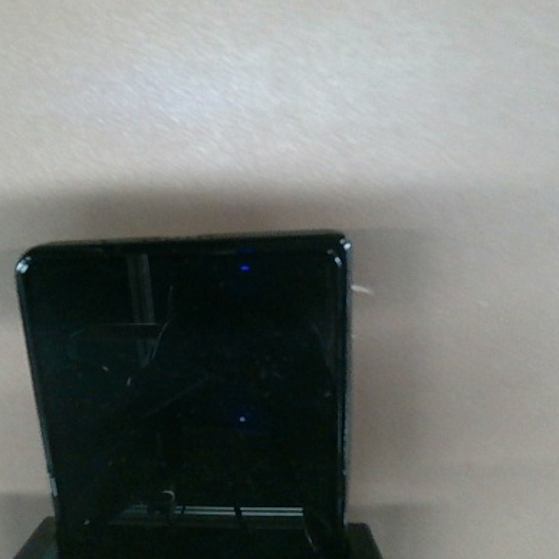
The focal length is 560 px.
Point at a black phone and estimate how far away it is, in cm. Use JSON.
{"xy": [188, 358], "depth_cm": 12.0}
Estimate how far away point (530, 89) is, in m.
0.125
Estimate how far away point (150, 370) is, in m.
0.121
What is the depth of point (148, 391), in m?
0.123
